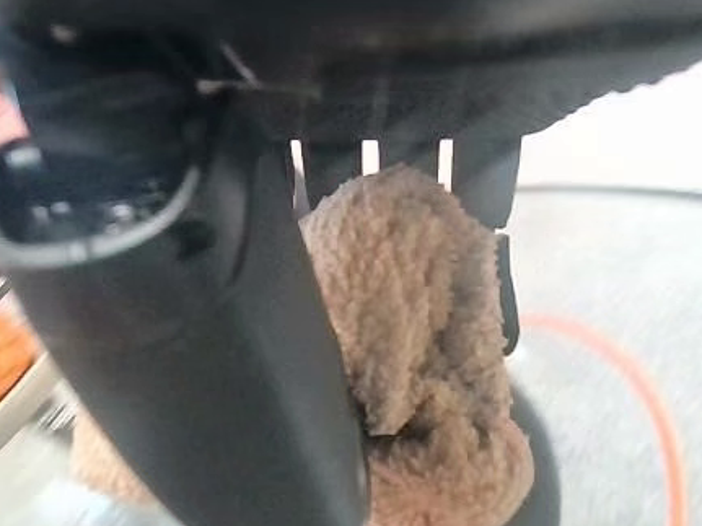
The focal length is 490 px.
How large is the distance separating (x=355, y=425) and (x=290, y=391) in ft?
0.06

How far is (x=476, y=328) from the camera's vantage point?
0.08 metres

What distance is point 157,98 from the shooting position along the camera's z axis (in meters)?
0.05

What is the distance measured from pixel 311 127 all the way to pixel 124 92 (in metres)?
0.02

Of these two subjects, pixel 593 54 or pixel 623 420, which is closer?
pixel 593 54

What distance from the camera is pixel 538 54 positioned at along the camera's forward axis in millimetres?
54

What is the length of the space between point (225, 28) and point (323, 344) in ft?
0.12

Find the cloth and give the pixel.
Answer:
[416, 344]

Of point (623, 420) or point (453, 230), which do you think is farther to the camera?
point (623, 420)

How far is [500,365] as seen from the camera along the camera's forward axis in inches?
3.30

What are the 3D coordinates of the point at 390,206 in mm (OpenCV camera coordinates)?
(6, -9, 78)

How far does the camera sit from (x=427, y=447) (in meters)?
0.08

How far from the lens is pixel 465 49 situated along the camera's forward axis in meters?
0.05

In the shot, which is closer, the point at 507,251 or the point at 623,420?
the point at 507,251

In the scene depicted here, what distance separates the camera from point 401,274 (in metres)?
0.08

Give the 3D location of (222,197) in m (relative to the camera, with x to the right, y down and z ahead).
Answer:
(-0.012, -0.006, 0.048)

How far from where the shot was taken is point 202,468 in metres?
0.06

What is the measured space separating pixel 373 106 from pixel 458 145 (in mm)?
35
